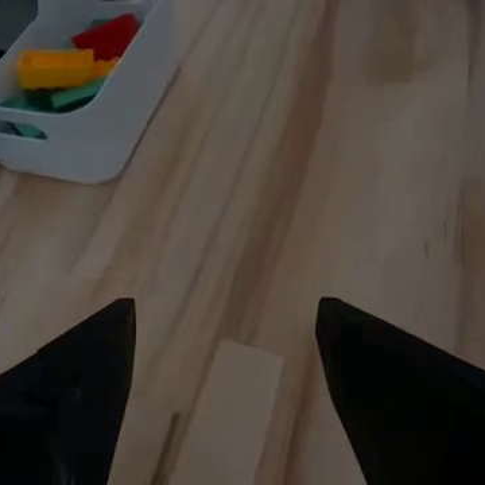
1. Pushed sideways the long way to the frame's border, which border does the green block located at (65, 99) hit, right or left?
right
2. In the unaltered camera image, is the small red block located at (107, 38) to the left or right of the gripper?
left
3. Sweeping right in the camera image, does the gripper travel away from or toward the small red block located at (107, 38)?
away from
